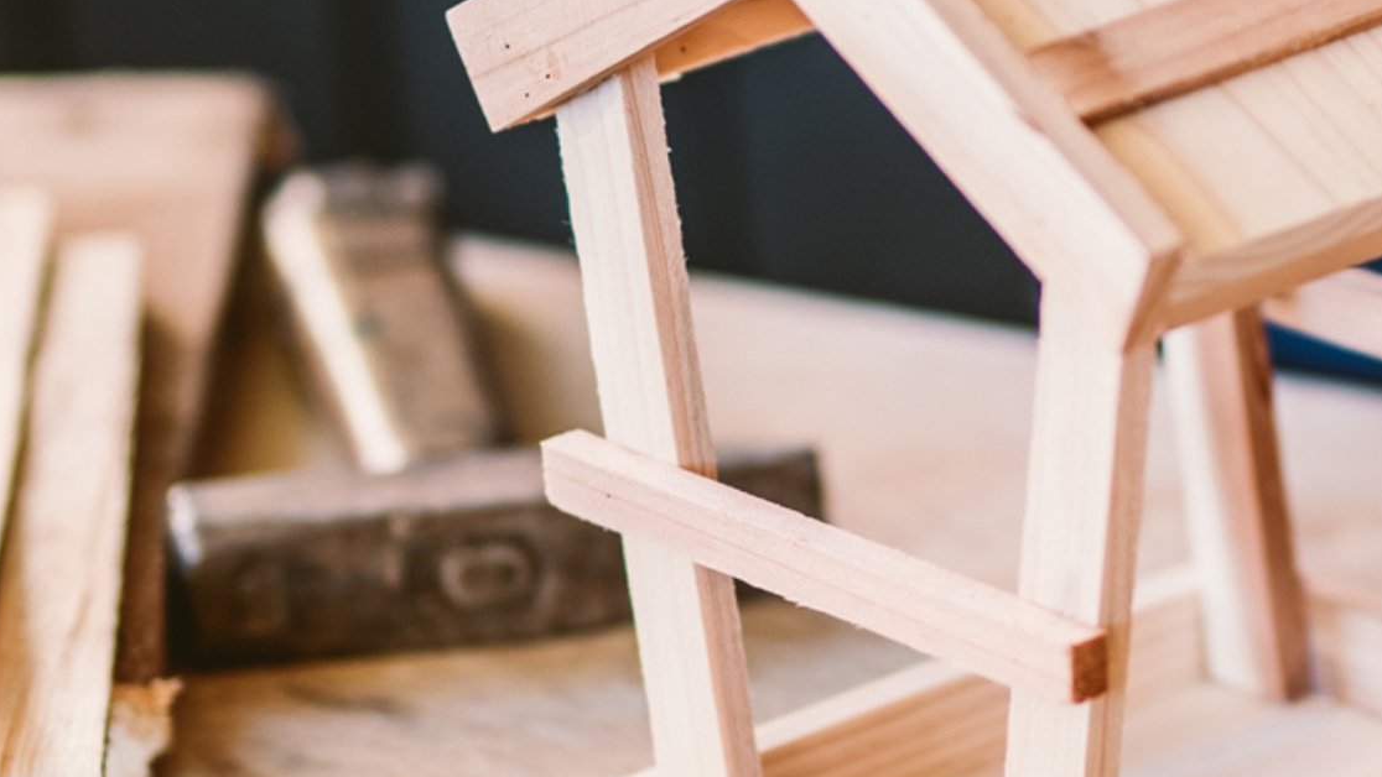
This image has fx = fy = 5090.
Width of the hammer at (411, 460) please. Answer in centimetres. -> 11.3
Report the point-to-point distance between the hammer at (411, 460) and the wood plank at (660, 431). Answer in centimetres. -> 21.7
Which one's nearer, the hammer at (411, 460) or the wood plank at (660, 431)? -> wood plank
